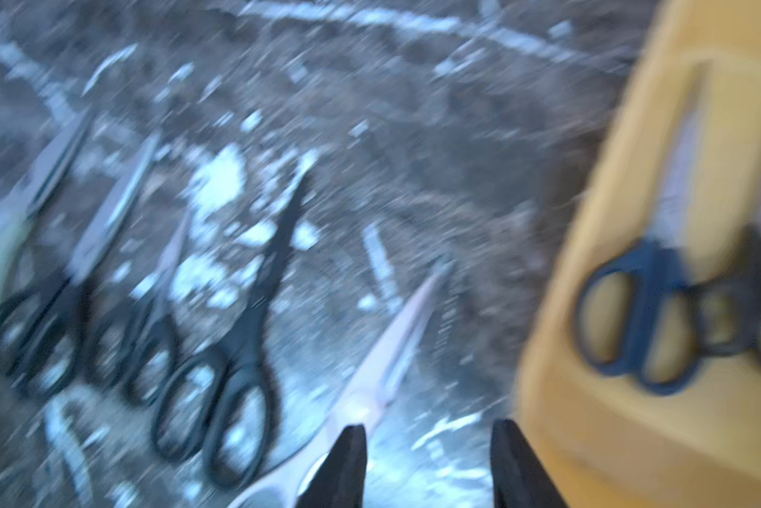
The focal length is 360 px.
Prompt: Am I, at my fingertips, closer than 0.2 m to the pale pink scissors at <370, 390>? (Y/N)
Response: Y.

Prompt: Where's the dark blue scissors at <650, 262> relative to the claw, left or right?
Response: Right.

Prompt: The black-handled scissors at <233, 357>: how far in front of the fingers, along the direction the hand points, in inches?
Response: 3.8 in.

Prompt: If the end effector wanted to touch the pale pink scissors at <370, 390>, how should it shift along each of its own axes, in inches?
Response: Left 1.2 in; down 2.7 in; forward 3.1 in.

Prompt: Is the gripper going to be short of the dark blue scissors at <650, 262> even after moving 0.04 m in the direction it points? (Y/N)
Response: Y.

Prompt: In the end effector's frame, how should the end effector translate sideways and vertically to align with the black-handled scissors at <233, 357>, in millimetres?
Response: Left 112 mm; down 62 mm.

